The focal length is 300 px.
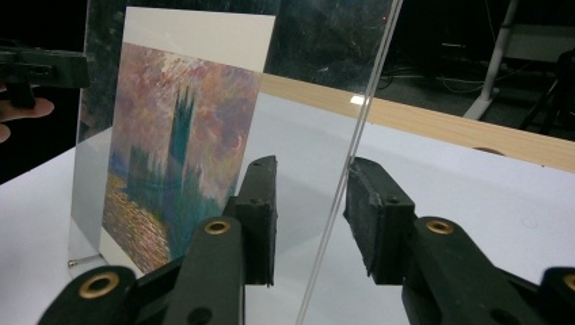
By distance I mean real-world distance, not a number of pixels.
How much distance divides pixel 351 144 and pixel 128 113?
0.560 feet

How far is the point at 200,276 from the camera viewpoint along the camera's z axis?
0.051m

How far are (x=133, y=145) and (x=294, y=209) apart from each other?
14.4cm

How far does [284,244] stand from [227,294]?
68 millimetres

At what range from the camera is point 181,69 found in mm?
167

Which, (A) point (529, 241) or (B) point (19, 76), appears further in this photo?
(A) point (529, 241)

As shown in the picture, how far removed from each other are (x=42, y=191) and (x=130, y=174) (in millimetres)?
337

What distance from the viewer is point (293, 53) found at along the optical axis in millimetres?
125

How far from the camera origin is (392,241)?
0.075 metres

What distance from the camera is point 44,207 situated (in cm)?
39.9

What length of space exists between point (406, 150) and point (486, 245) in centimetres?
14.6

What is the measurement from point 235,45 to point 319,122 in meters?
0.060

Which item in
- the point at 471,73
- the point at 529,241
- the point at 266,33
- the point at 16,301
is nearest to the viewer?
the point at 266,33

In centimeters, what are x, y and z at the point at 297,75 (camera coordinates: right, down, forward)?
(0.5, -3.7, 12.5)

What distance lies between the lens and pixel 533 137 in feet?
1.271

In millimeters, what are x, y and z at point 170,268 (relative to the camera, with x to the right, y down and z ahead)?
(-25, 23, 63)

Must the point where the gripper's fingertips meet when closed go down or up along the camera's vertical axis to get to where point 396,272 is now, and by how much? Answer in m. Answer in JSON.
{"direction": "down", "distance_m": 0.023}

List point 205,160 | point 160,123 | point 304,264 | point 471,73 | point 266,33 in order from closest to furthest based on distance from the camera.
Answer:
point 304,264 < point 266,33 < point 205,160 < point 160,123 < point 471,73

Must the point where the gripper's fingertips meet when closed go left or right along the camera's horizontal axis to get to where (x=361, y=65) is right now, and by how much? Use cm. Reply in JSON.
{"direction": "right", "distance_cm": 1.9}

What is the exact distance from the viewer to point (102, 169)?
22.9 centimetres

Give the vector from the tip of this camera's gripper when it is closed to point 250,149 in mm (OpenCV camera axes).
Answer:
(-26, -12, 25)

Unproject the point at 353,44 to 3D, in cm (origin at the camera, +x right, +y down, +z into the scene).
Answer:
(2.5, -4.4, 11.0)

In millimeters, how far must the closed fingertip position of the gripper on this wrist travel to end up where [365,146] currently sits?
299

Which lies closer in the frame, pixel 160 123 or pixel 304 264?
pixel 304 264

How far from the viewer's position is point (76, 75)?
8.58 inches

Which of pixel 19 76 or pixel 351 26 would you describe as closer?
pixel 351 26

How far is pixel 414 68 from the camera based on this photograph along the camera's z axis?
1.855 meters
